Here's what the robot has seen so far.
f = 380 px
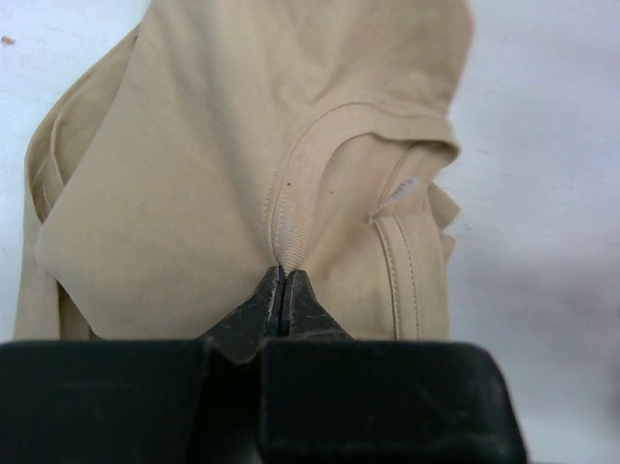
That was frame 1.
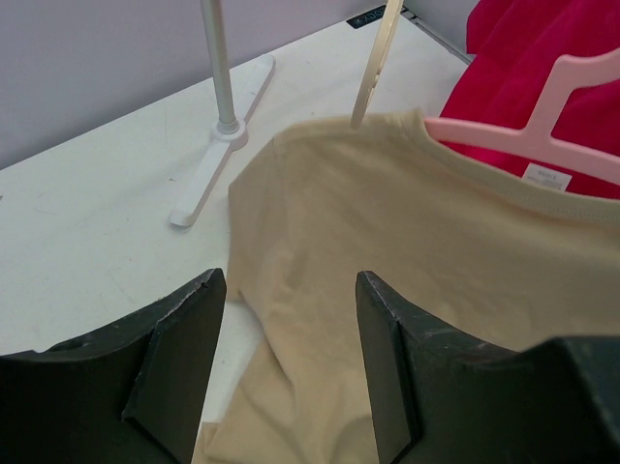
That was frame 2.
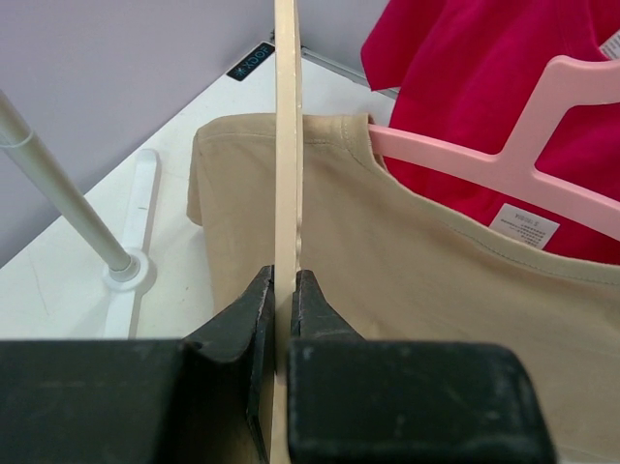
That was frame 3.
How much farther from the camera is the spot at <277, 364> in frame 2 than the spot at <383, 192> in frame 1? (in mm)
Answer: 243
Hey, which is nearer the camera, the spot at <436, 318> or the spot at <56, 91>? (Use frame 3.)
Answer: spot at <436, 318>
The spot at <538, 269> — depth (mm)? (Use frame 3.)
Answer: 205
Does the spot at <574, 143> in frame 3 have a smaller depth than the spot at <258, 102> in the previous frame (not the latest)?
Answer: yes
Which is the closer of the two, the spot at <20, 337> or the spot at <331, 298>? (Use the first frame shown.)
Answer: spot at <331, 298>
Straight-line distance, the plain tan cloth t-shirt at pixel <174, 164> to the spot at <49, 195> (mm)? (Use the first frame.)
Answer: 77
